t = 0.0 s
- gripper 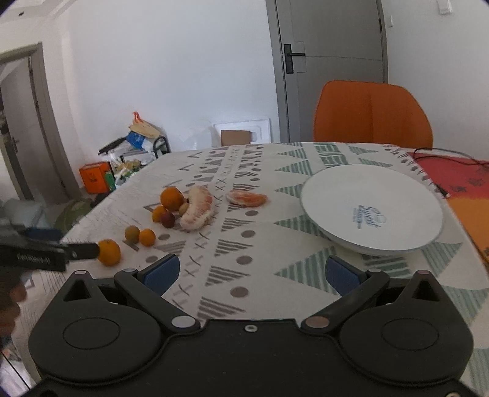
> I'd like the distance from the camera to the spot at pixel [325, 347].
~4.6 centimeters.
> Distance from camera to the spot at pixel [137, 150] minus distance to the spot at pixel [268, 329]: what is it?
~175.9 centimeters.
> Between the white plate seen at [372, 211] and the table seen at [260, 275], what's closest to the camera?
The table.
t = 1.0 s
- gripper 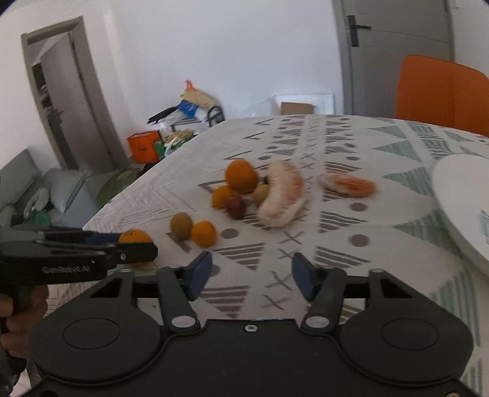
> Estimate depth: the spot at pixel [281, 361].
~4.2 centimeters.
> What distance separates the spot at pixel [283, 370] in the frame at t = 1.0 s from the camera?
~4.0 centimeters.
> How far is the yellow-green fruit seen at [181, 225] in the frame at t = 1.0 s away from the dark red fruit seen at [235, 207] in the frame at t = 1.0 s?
~5.9 centimeters.
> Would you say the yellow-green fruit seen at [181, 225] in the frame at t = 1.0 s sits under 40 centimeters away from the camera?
Yes.
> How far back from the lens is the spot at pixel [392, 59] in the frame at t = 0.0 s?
~116.6 centimeters.
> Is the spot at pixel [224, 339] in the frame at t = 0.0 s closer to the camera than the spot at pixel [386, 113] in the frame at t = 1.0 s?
Yes.
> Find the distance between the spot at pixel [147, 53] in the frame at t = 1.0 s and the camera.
~168.8 centimeters.
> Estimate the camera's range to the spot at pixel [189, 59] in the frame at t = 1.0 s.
~163.4 centimeters.
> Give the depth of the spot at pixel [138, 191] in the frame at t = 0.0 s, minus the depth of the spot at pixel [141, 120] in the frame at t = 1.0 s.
-178.0 centimeters.
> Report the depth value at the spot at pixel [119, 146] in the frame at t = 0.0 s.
~181.5 centimeters.
